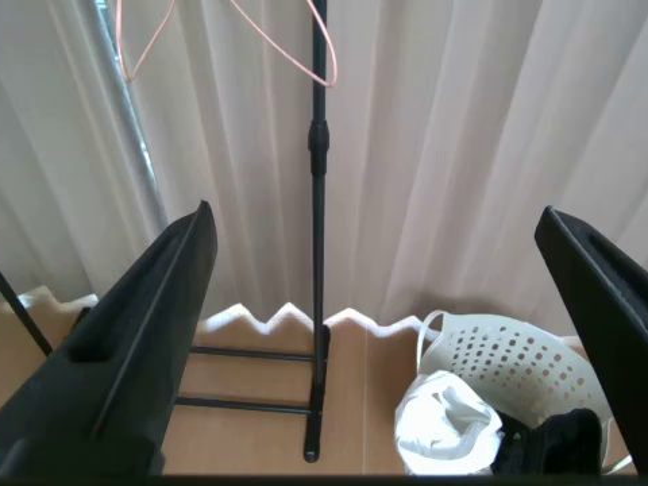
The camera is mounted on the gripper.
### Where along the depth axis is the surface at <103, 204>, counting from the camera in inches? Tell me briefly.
About 45.5 inches from the camera.

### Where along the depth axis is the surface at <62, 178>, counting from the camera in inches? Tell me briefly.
About 41.7 inches from the camera.

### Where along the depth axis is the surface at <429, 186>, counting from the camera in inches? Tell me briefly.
About 40.5 inches from the camera.

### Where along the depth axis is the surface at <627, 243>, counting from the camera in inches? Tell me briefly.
About 43.0 inches from the camera.

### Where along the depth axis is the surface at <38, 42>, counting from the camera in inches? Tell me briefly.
About 33.9 inches from the camera.

